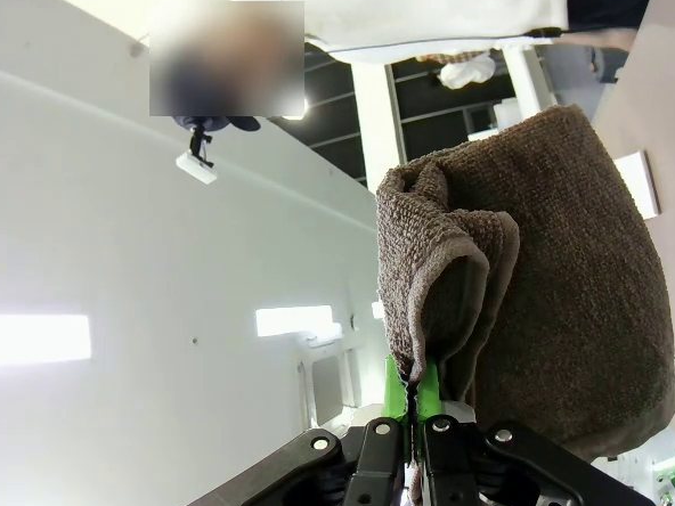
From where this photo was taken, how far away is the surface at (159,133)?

About 202 centimeters from the camera.

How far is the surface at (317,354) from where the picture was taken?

The depth is 320 centimeters.

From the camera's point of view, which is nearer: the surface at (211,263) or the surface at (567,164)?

The surface at (567,164) is nearer the lens.

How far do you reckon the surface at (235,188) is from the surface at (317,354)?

Close to 145 centimeters.

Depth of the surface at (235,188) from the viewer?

Close to 258 centimeters.

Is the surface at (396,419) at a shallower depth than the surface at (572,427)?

Yes.

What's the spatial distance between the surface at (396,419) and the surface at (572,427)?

8 centimeters

